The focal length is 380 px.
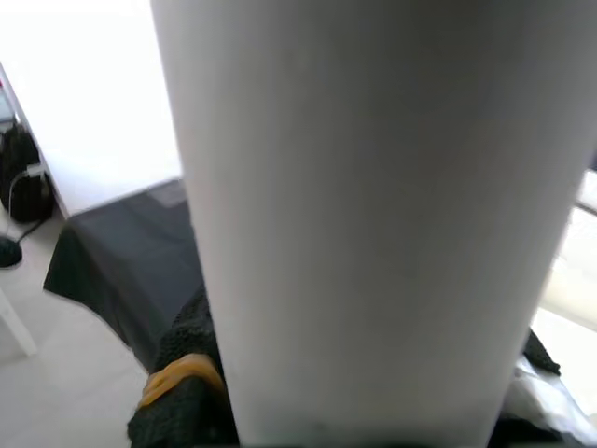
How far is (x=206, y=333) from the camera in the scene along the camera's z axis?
6.9 cm

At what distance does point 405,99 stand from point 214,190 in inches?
1.09

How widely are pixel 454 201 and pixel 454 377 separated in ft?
0.100

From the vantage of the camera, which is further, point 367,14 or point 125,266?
point 125,266

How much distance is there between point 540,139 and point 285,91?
29 millimetres

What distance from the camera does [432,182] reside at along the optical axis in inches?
1.70

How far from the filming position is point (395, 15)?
0.036 metres

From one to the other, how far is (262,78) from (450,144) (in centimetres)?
2.2

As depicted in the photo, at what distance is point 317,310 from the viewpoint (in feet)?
0.173

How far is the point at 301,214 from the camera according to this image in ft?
0.154

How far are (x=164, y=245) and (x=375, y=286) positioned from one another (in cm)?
35.7

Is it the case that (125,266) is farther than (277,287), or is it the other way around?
(125,266)

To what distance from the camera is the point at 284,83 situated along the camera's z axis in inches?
1.63

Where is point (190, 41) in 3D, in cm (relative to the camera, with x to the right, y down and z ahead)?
(-1.2, -2.1, 4.5)

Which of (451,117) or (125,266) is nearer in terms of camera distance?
(451,117)

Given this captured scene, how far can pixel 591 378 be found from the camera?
232mm

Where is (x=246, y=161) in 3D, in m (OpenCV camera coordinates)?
(-0.006, -0.007, 0.047)

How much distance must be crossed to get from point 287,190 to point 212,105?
14 millimetres

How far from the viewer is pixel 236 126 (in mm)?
46

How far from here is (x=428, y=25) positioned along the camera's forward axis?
36mm

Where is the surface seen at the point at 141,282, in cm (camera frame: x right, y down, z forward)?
(-13.4, 5.3, 32.8)
